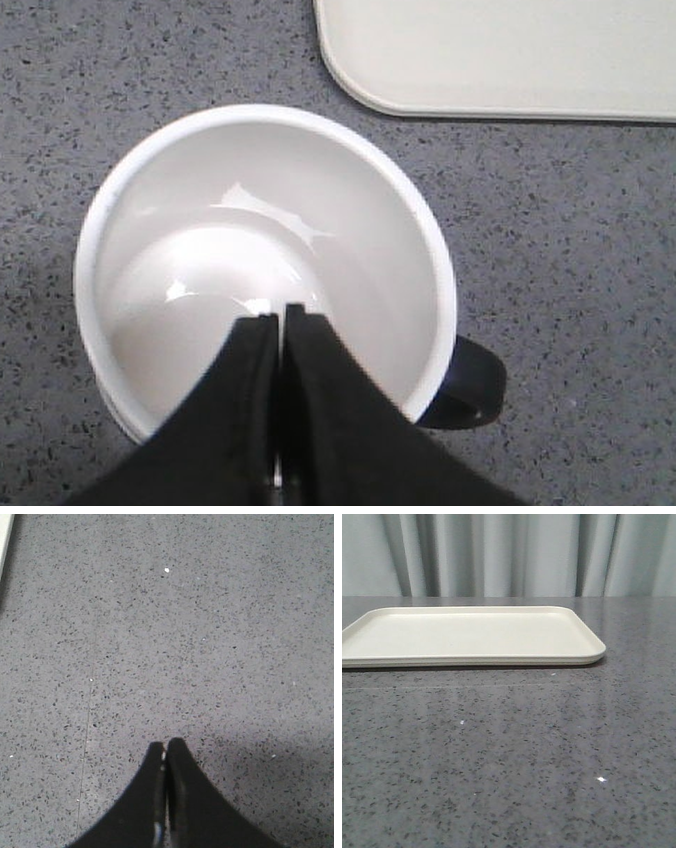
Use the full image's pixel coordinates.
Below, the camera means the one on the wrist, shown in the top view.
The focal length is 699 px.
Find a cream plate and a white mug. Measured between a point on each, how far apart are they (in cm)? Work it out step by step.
Cream plate: at (537, 2), depth ≈ 34.2 cm
White mug: at (235, 208), depth ≈ 22.3 cm
Difference in the image plane ≈ 17.0 cm
Depth difference = 34.2 - 22.3 = 11.9 cm
Straight-line distance = sqrt(difference in the image plane^2 + depth difference^2) = sqrt(17.0^2 + 11.9^2) = 20.8 cm
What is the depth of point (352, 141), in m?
0.189
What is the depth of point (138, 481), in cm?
6.8
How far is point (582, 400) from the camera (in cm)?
27.1
